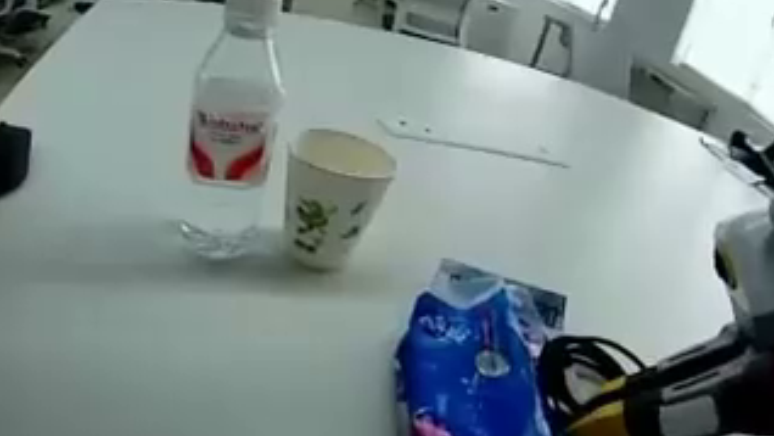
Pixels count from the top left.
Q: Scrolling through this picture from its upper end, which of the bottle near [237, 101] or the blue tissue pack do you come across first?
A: The bottle.
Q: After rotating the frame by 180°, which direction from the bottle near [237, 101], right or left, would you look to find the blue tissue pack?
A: Left.
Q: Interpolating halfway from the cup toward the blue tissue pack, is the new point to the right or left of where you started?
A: Right.
